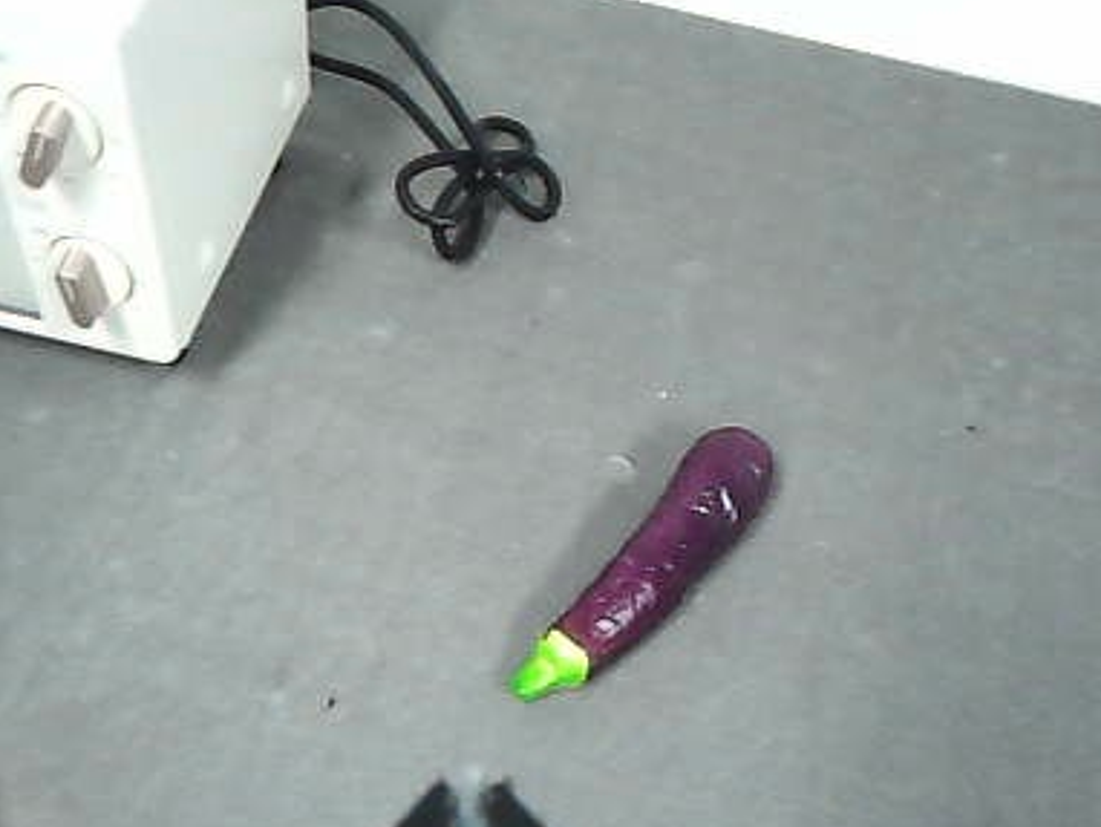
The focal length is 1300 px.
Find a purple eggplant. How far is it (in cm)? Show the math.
Pixel: (655, 560)
Endpoints: (618, 550), (682, 600)
Apparent size = √((682 - 618)² + (600 - 550)²) = 81 px
Real size ≈ 3.5 cm
Depth = focal length × real size / apparent size = 1300 × 3.5 / 81 = 56.2 cm
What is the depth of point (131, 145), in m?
0.49
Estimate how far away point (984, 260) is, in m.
0.71
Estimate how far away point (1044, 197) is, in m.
0.74
